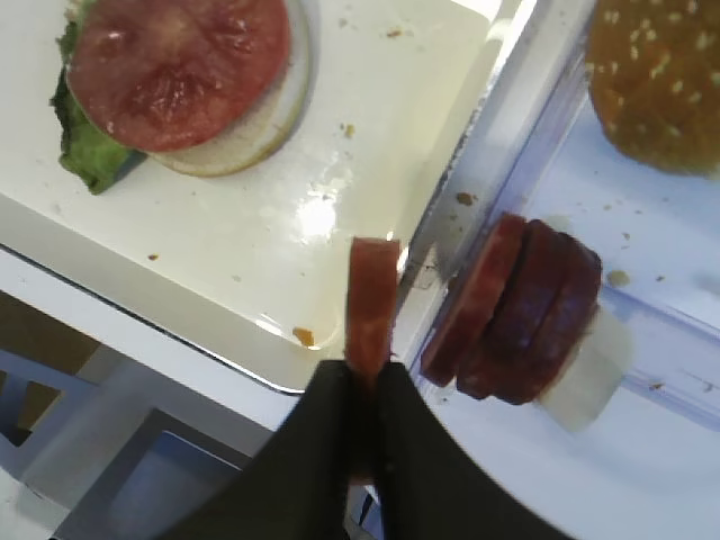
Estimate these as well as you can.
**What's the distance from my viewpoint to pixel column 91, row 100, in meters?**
0.200m

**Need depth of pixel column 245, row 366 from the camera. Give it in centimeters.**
23.0cm

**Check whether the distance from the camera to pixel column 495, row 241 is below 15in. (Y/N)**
Y

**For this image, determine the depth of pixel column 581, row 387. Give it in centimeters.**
17.2cm

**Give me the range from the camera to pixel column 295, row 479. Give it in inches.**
3.0in

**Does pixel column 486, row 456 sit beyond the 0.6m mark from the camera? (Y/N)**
N

